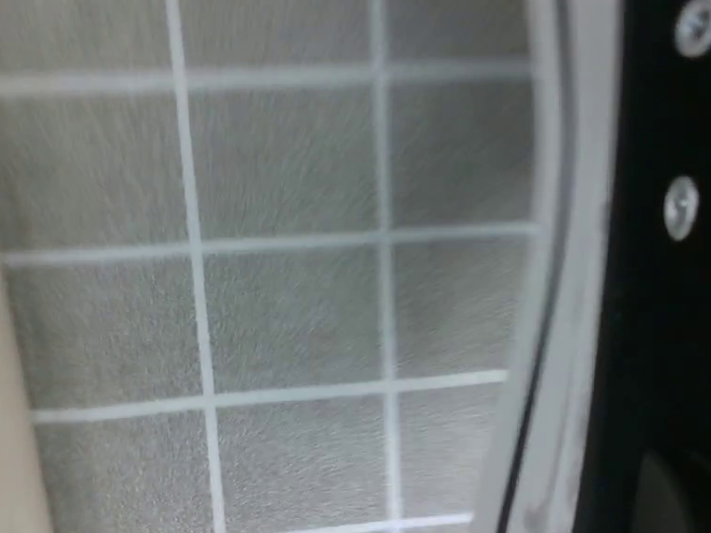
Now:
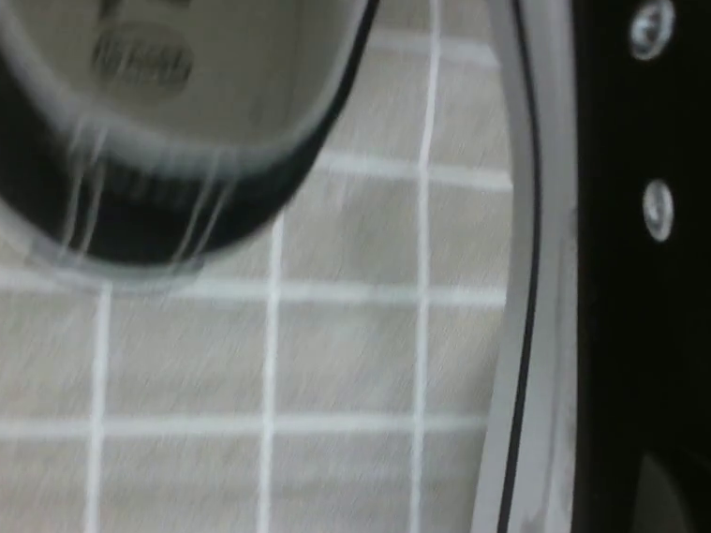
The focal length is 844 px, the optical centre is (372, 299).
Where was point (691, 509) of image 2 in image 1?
on the gripper
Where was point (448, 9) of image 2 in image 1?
out of view
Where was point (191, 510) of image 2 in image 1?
out of view
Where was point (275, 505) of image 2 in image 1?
out of view
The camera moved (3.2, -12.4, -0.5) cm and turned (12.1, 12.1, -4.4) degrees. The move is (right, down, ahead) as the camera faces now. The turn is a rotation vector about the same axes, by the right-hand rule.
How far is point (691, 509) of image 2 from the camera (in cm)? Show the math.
Same point in image 1: it moves with the camera, so can't triangulate
Depth ≈ 9.7 cm
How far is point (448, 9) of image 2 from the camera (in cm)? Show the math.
Same point in image 1: out of view, so can't triangulate
Depth ≈ 28.8 cm
